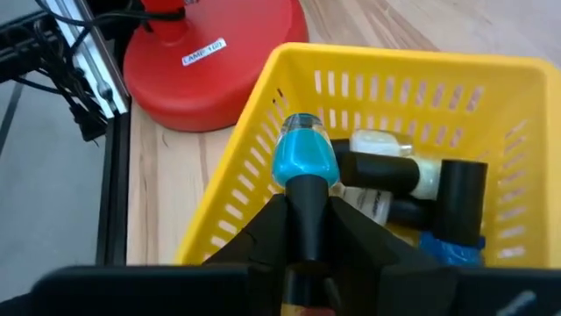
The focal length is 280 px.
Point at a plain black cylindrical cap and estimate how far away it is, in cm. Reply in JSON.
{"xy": [457, 226], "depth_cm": 10.3}
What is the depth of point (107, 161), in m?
0.209
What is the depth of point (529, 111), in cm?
10.1
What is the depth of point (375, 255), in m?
0.063
